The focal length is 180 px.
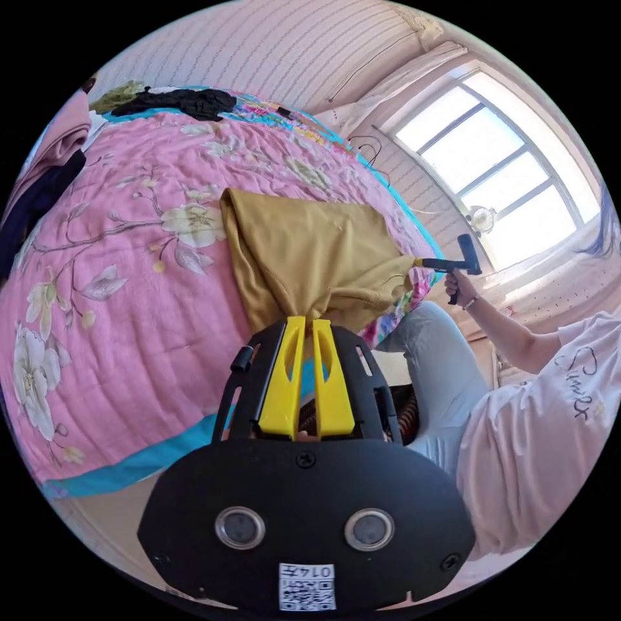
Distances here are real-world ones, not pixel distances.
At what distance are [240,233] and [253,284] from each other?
0.256ft

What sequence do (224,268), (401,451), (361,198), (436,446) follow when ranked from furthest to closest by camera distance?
(361,198)
(436,446)
(224,268)
(401,451)

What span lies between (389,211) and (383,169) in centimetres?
127.4

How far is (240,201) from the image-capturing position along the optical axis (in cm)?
21.5

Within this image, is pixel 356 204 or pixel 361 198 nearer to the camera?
pixel 356 204

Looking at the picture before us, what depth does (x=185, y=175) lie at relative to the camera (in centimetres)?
19.6

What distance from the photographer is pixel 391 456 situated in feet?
0.147

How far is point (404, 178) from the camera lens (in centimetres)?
128.1

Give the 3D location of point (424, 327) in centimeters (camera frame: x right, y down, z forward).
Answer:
(30.0, 2.8, 43.5)

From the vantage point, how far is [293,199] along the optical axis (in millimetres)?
303

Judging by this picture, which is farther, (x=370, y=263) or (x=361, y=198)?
(x=361, y=198)

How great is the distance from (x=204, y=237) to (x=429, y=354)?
0.492m

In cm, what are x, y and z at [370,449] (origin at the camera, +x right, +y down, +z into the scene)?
(1.9, 4.2, 4.7)

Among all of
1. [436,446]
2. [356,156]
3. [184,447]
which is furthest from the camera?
[356,156]

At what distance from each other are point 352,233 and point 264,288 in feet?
0.841

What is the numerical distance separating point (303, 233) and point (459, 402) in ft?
1.449

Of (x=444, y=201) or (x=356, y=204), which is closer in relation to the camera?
(x=356, y=204)

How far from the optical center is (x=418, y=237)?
754mm

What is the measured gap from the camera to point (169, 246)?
15.5 cm

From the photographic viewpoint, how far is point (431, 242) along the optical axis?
0.880 m

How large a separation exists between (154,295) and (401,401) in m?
0.518

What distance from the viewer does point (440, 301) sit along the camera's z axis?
57.21 inches

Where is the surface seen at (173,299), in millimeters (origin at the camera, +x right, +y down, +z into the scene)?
(-135, -17, 147)
